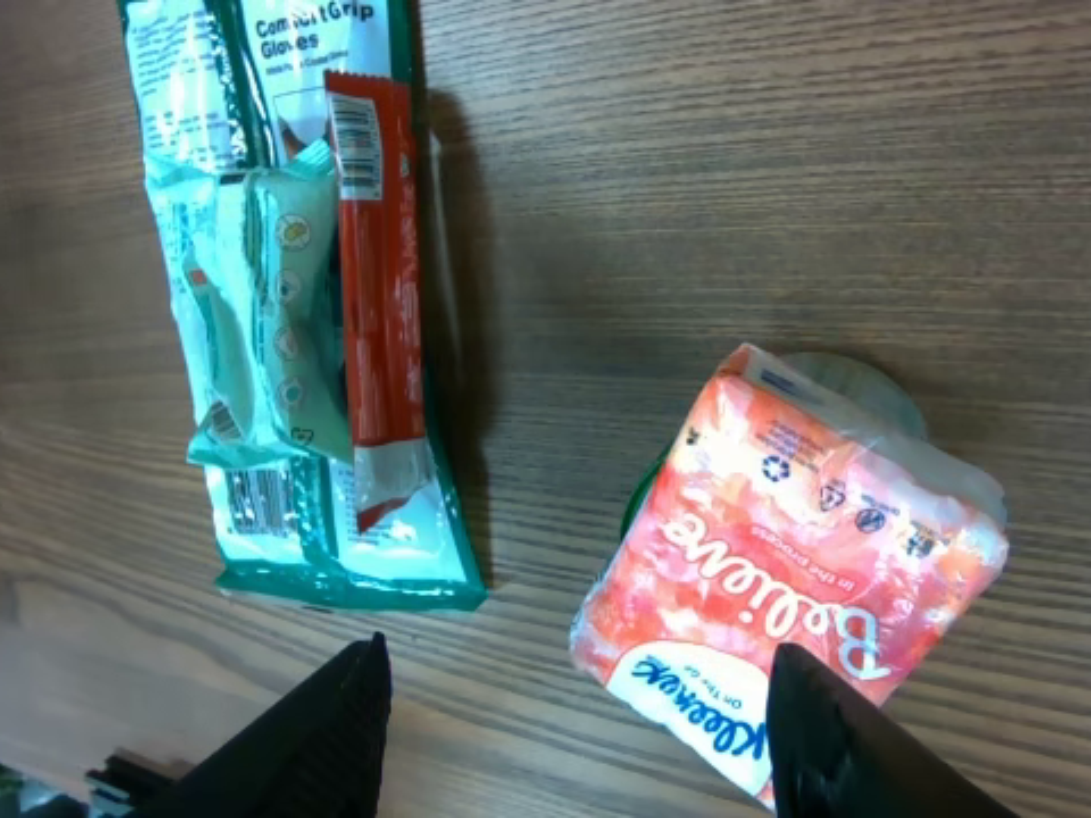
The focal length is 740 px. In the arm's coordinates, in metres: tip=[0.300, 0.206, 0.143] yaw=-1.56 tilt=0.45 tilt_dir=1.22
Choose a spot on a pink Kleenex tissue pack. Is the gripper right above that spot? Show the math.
Pink Kleenex tissue pack: at (789, 546)
Where the gripper would land: (678, 541)
Gap right in the image ≈ 0.019 m
Gap up in the image ≈ 0.003 m
Image right, in the arm's axes = (cos(yaw), sin(yaw)) = (cos(-1.56), sin(-1.56)) = (0.011, -1.000)
Image up, in the arm's axes = (-sin(yaw), cos(yaw)) = (1.000, 0.011)
Move = gap right * image right + gap up * image up = 0.019 * (0.011, -1.000) + 0.003 * (1.000, 0.011) = (0.003, -0.019) m
Goal = tip + move = (0.300, 0.206) + (0.003, -0.019) = (0.303, 0.187) m
Distance to move = sqrt(0.003^2 + (-0.019)^2) = 0.019 m
Lined up (within 0.02 m)? 0.019 < 0.02, so yes
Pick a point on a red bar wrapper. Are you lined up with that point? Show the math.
Red bar wrapper: at (378, 271)
Where the gripper would land: (678, 541)
Gap right in the image ≈ -0.131 m
Gap up in the image ≈ 0.036 m
Image right, in the arm's axes = (cos(yaw), sin(yaw)) = (cos(-1.56), sin(-1.56)) = (0.011, -1.000)
Image up, in the arm's axes = (-sin(yaw), cos(yaw)) = (1.000, 0.011)
Move = gap right * image right + gap up * image up = -0.131 * (0.011, -1.000) + 0.036 * (1.000, 0.011) = (0.035, 0.131) m
Goal = tip + move = (0.300, 0.206) + (0.035, 0.131) = (0.335, 0.337) m
Distance to move = sqrt(0.035^2 + 0.131^2) = 0.136 m
Lined up (within 0.02 m)? 0.136 >= 0.02, so no
